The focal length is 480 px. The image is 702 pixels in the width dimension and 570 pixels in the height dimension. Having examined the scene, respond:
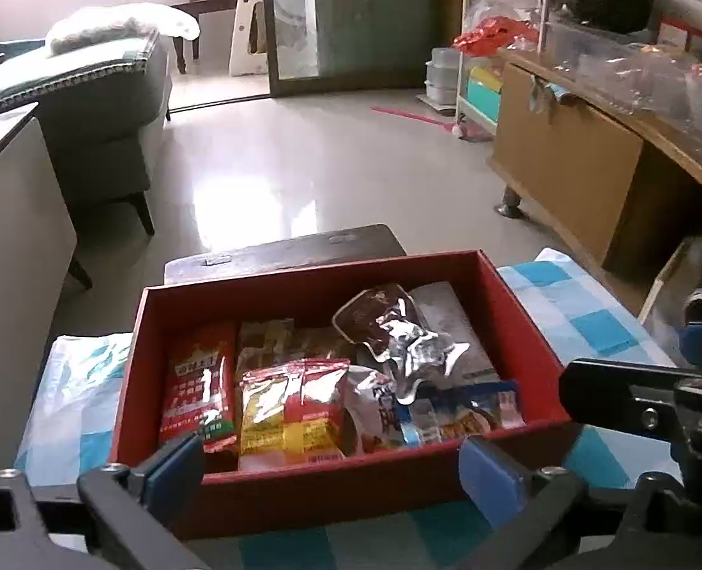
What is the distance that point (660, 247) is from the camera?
2.282 ft

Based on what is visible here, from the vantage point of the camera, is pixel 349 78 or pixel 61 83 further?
pixel 349 78

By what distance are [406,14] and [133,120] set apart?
139.6 centimetres

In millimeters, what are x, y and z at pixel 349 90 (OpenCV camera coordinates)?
(0, -817, 1876)

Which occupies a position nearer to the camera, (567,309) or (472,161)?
(567,309)

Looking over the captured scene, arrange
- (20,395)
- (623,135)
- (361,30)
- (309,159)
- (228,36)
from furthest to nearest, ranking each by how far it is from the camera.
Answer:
(228,36), (361,30), (309,159), (623,135), (20,395)

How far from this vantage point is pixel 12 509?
6.7cm

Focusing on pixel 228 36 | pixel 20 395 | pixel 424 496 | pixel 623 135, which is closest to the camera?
pixel 424 496

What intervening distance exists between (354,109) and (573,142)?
108.3cm

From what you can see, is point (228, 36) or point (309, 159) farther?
point (228, 36)

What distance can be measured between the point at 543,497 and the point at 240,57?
2403mm

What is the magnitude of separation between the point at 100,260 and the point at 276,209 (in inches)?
16.80

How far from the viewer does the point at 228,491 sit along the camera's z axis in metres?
0.225

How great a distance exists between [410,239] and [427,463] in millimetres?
803

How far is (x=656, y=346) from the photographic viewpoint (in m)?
0.389

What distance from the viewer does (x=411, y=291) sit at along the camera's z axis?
0.388 m

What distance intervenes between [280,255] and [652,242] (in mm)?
611

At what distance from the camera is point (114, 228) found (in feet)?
3.450

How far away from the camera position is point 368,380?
321 mm

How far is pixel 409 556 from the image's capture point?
25.2cm

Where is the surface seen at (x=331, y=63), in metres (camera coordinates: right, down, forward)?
(-0.072, -0.931, 1.839)

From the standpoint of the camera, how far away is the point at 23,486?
0.234ft

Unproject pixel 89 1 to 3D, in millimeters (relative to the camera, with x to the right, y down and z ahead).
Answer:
(-1564, -1807, 2227)
